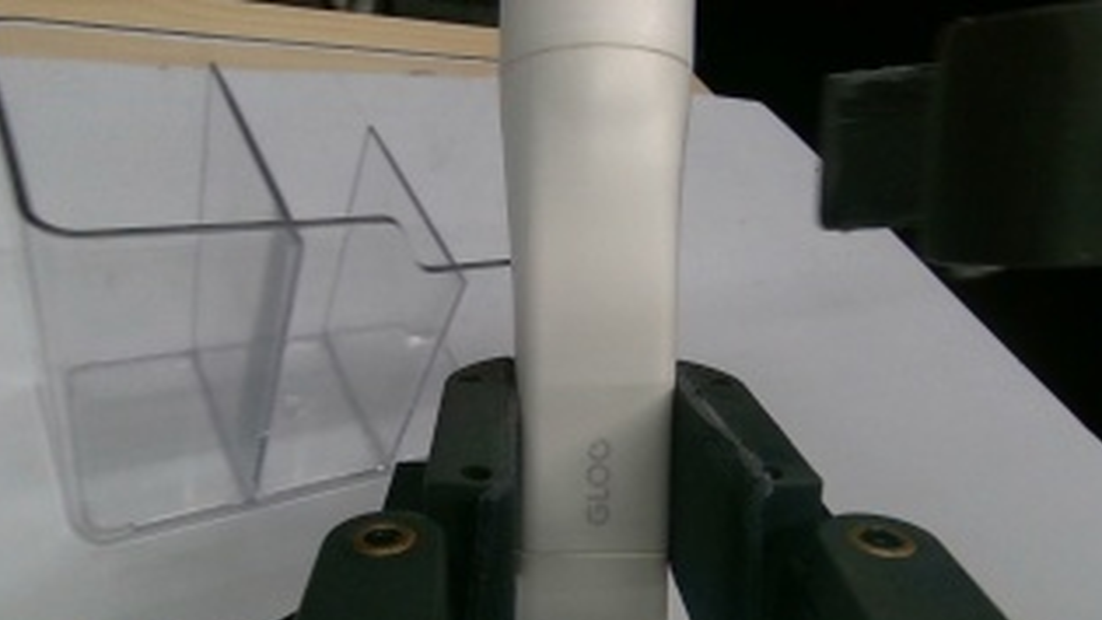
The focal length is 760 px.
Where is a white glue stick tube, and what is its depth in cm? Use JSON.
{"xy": [592, 54], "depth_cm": 8.0}
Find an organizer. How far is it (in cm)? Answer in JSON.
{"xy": [243, 324], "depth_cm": 15.2}
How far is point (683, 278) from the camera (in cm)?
35.7
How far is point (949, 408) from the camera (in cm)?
37.9
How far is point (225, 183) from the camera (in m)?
0.173
